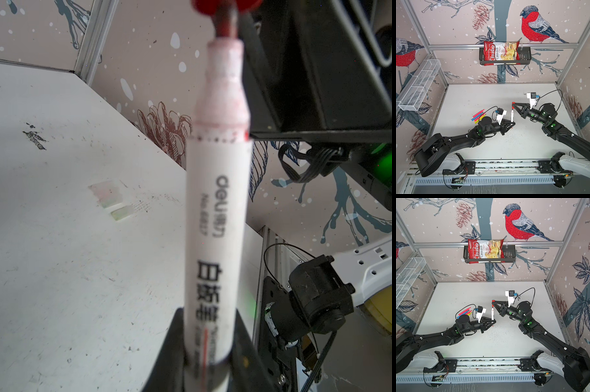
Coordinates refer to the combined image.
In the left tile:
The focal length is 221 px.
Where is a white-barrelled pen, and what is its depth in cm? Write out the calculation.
Pixel: (215, 210)
Opposite edges: (185, 198), (247, 199)
Size in the image = √((247 − 185)² + (199 − 198)²) = 62 px
True size ≈ 1.5 cm
Distance from the camera = focal length × true size / size in the image = 221 × 1.5 / 62 = 5.3 cm
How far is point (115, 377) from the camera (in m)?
0.226
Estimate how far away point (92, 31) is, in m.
0.634
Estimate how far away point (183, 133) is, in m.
0.670
